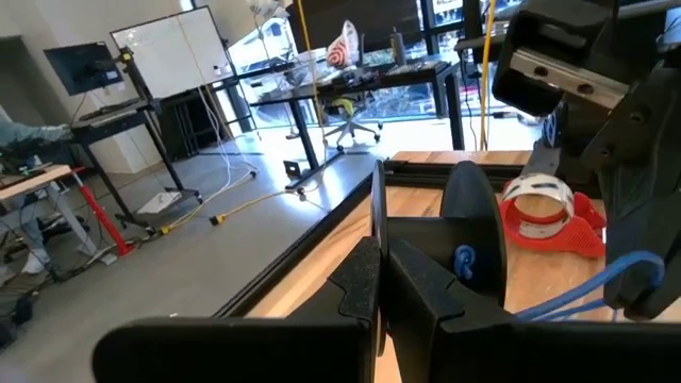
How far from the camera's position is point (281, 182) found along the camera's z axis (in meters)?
3.222

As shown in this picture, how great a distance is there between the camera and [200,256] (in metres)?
2.378

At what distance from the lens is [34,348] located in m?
1.927

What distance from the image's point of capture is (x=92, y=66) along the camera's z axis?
2465mm

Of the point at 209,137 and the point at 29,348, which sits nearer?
the point at 29,348

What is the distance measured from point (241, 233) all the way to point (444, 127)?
207.2cm

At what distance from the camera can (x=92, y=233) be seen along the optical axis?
3043 mm

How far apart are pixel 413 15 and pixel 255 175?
83.02 inches

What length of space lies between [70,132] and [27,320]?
134.1 centimetres

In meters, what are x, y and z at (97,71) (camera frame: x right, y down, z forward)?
(-1.847, -0.923, 2.551)

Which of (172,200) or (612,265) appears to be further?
(172,200)

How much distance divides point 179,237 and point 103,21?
2756 mm

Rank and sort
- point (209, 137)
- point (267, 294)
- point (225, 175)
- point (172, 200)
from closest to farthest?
point (267, 294) → point (172, 200) → point (225, 175) → point (209, 137)

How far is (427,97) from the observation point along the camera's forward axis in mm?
3539

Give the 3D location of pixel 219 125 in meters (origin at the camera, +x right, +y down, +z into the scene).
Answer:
(-1.629, -0.918, 4.511)

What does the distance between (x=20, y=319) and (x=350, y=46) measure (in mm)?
3105

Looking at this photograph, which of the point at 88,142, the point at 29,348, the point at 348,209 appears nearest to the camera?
the point at 348,209

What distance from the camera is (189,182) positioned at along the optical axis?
3864mm

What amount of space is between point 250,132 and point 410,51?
2514 millimetres

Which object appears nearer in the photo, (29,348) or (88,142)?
(29,348)

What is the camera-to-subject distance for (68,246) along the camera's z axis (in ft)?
10.070

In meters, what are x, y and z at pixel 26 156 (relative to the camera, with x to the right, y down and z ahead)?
(-2.415, -0.289, 2.588)

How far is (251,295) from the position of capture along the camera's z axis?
501mm
